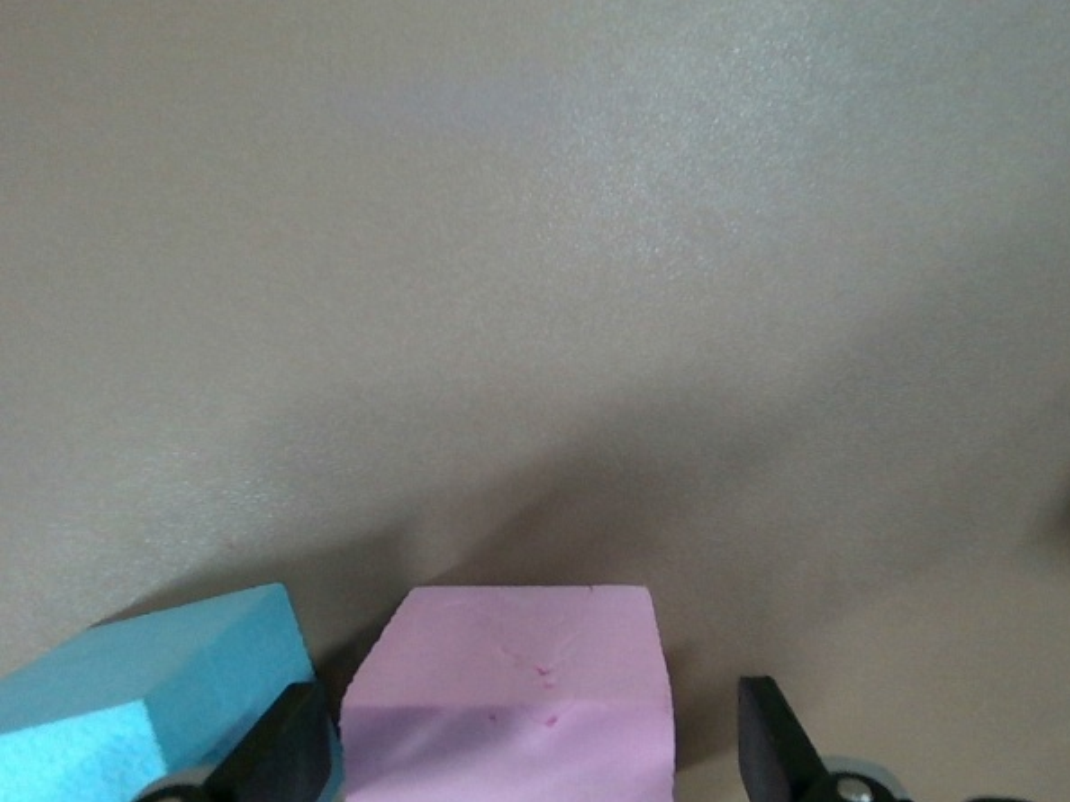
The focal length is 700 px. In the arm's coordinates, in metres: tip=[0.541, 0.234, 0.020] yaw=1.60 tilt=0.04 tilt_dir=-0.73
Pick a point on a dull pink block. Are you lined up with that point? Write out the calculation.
Dull pink block: at (507, 714)
Going straight down, the gripper lands at: (534, 687)
Offset right in the picture ~ -0.002 m
Offset up in the picture ~ 0.012 m, after correcting for the viewing angle (in raw pixels, the point is below the landing spot)
Picture right, in the arm's axes = (cos(yaw), sin(yaw)) = (cos(1.60), sin(1.60)) = (-0.029, 1.000)
Picture up, in the arm's axes = (-sin(yaw), cos(yaw)) = (-1.000, -0.029)
Move = offset right * picture right + offset up * picture up = -0.002 * (-0.029, 1.000) + 0.012 * (-1.000, -0.029) = (-0.012, -0.002) m
New position = tip + move = (0.541, 0.234) + (-0.012, -0.002) = (0.529, 0.232) m
Length of the move = sqrt((-0.012)**2 + (-0.002)**2) = 0.012 m
Lined up (within 0.02 m)? 0.012 < 0.02, so yes
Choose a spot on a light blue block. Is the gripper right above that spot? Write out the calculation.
Light blue block: at (150, 696)
Going straight down, the gripper lands at: (534, 687)
Offset right in the picture ~ -0.070 m
Offset up in the picture ~ 0.016 m
Picture right, in the arm's axes = (cos(yaw), sin(yaw)) = (cos(1.60), sin(1.60)) = (-0.029, 1.000)
Picture up, in the arm's axes = (-sin(yaw), cos(yaw)) = (-1.000, -0.029)
Move = offset right * picture right + offset up * picture up = -0.070 * (-0.029, 1.000) + 0.016 * (-1.000, -0.029) = (-0.014, -0.070) m
New position = tip + move = (0.541, 0.234) + (-0.014, -0.070) = (0.527, 0.164) m
Length of the move = sqrt((-0.014)**2 + (-0.070)**2) = 0.071 m
Lined up (within 0.02 m)? 0.071 >= 0.02, so no
